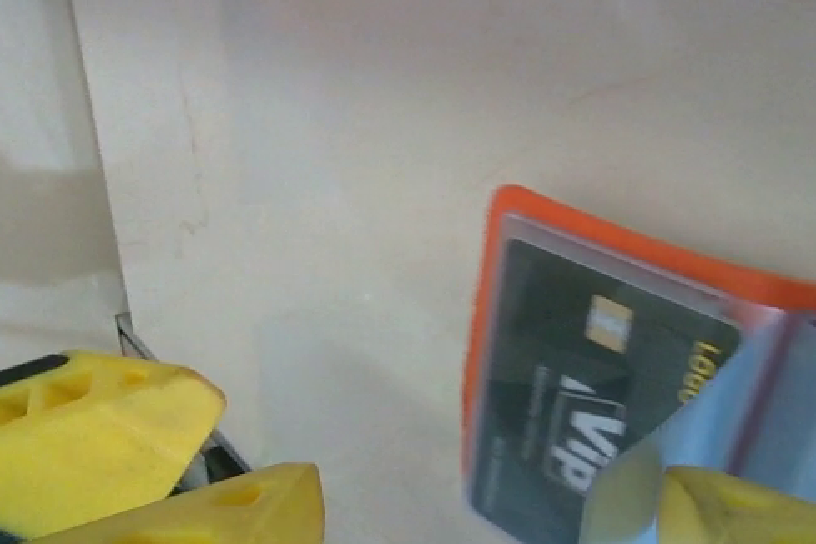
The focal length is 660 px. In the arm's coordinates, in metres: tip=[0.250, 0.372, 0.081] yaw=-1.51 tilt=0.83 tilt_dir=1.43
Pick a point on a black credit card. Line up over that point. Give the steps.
Black credit card: pixel (598, 356)
Where the gripper would land: (689, 374)
Gap right in the image ≈ -0.021 m
Gap up in the image ≈ -0.004 m
Image right, in the arm's axes = (cos(yaw), sin(yaw)) = (cos(-1.51), sin(-1.51)) = (0.061, -0.998)
Image up, in the arm's axes = (-sin(yaw), cos(yaw)) = (0.998, 0.061)
Move = gap right * image right + gap up * image up = -0.021 * (0.061, -0.998) + (-0.004) * (0.998, 0.061) = (-0.005, 0.021) m
New position = tip + move = (0.250, 0.372) + (-0.005, 0.021) = (0.245, 0.393) m
Distance to move = sqrt((-0.005)^2 + 0.021^2) = 0.022 m
Lined up to begin with (within 0.02 m)? 0.022 >= 0.02, so no
